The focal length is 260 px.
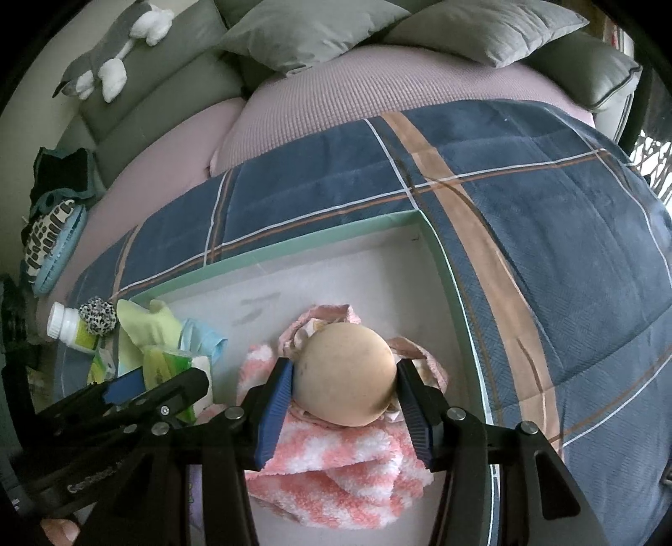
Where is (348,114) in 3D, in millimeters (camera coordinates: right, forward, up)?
(11, 294, 252)

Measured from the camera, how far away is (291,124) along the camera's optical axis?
32.1 centimetres

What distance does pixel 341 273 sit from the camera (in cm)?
17.9

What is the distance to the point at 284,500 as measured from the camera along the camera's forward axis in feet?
0.36

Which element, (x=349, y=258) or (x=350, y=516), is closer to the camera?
(x=350, y=516)

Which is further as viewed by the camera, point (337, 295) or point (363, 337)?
point (337, 295)

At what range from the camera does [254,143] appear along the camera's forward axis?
1.101 feet

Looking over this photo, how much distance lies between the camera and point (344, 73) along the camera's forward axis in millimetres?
349

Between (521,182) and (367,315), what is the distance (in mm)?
177

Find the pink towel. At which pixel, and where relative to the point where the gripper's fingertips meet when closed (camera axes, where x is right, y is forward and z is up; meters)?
(336, 475), offset (-0.003, -0.023, -0.052)

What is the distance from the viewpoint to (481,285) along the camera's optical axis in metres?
0.15

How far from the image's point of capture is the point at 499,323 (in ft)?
0.45

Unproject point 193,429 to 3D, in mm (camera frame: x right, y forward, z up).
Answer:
(-49, 69, -45)

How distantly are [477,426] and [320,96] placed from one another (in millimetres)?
462

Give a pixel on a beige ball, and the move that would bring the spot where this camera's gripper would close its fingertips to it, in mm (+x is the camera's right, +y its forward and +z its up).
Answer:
[346,374], offset (2, -22, 3)

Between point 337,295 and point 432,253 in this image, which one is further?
point 337,295

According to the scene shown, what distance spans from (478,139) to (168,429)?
314 millimetres

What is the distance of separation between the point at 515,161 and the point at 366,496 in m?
0.28

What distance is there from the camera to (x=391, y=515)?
107 millimetres
